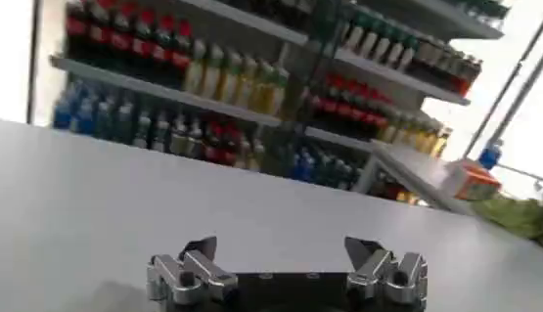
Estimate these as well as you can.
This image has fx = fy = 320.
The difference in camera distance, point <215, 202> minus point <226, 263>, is 11.7 cm.
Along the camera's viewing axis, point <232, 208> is 49.9 cm out.
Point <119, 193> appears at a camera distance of 43.5 cm.
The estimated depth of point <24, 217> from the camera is 33.8 cm.
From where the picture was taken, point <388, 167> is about 132.1 cm away.
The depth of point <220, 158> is 141.6 cm.
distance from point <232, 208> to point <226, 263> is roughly 12.6 cm
